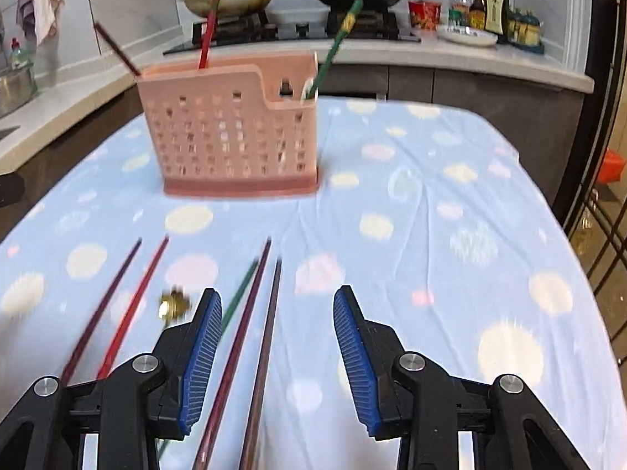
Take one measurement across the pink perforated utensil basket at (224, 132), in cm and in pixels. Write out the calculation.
Real size: about 15.9 cm
Edge pixels: (226, 56), (230, 197)
Size in the image = sqrt((230 - 226)^2 + (197 - 56)^2) = 141 px
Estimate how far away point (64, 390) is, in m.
0.064
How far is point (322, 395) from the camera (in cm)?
20.0
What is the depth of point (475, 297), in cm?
24.4
